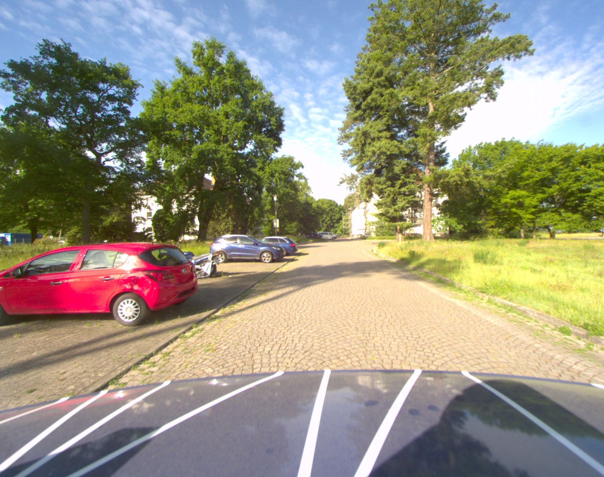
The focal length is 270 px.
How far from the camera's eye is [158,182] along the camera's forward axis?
28.5m

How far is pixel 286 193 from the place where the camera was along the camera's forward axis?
6831 centimetres

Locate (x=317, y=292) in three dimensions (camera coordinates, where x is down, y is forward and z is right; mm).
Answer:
(1506, 7492, 477)

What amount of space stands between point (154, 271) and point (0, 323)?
8.68ft

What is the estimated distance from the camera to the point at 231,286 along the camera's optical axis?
9.47 m

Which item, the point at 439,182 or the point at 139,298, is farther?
the point at 439,182

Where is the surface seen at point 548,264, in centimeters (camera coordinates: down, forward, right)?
(105, 963, 975)

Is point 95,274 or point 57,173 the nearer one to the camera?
point 95,274

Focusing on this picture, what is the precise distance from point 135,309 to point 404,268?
11029mm

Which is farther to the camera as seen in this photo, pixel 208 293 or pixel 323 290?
pixel 208 293

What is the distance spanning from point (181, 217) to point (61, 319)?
31.1 meters

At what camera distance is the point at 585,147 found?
25443 mm

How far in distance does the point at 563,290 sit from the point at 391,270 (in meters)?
6.08

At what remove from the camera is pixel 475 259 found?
999cm

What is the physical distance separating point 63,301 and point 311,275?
7.28 m

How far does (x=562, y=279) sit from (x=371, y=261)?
29.3 ft

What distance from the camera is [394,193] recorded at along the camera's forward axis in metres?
24.7

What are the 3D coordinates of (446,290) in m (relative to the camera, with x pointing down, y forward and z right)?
(1.58, 7.66, 4.39)

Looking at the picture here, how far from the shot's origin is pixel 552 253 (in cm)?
1343

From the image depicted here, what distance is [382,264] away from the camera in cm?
1384

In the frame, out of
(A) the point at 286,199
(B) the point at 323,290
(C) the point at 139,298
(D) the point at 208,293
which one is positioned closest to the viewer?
(C) the point at 139,298

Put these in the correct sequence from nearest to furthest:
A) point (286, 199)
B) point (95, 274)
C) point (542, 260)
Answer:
point (95, 274) → point (542, 260) → point (286, 199)

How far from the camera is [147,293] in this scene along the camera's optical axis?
505cm
